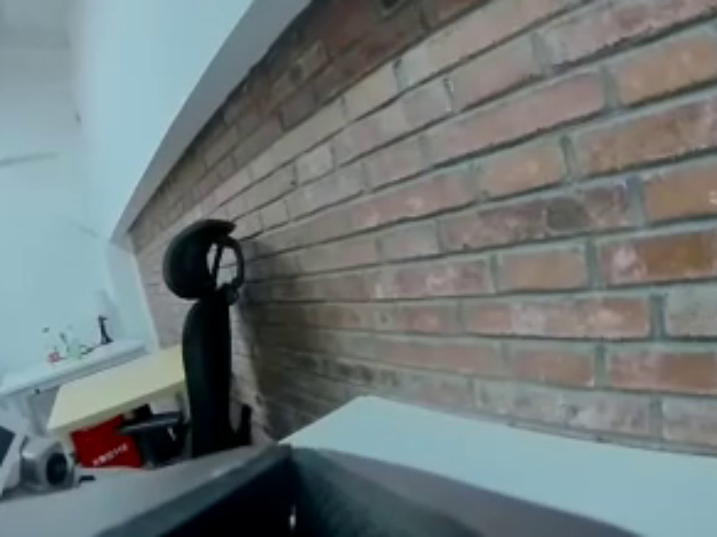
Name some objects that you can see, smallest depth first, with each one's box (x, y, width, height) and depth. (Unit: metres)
1. black office chair: [123, 219, 128, 247], 0.716 m
2. light wood desk: [47, 345, 138, 91], 1.108 m
3. white desk: [0, 340, 143, 94], 1.455 m
4. red box: [69, 416, 74, 52], 1.651 m

